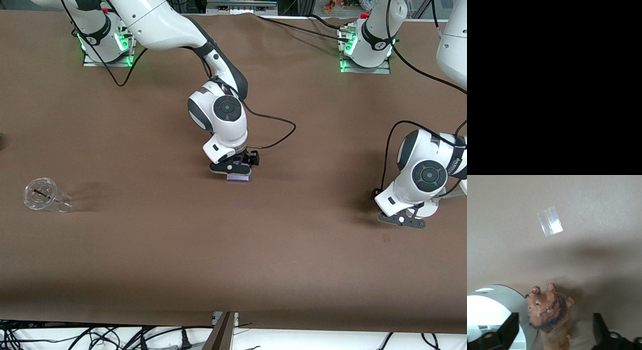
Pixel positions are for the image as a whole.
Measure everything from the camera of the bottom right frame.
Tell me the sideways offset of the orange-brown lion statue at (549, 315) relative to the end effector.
left: 0.003 m
